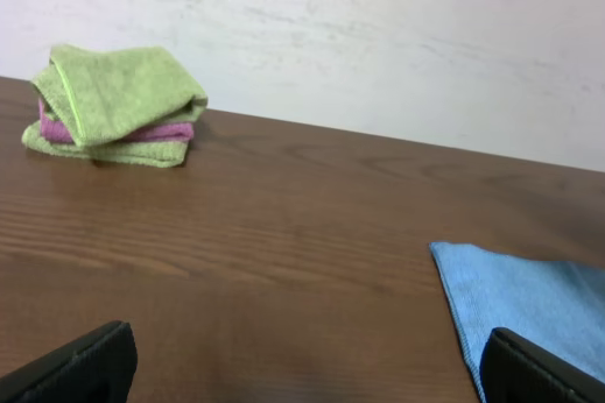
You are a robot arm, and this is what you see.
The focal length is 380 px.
**Question:** Should a rope on the blue cloth located at (595, 313) be pulled leftwards to centre it in the frame?
**Answer:** yes

**Question:** Cropping away the half of the image without the part of the green cloth located at (161, 155), which half would be kept, right or left?
**Answer:** left

